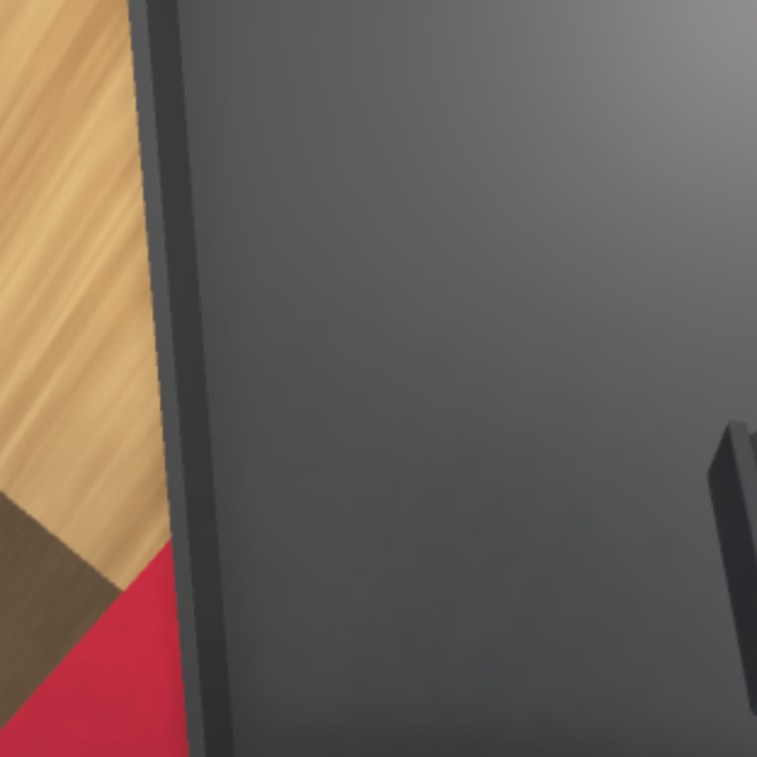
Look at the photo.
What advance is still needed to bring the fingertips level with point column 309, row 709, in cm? 1.8 centimetres
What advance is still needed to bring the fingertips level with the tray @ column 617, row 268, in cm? 9.4 centimetres
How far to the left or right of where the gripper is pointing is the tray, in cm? right: 5.2 centimetres
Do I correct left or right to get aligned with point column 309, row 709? left
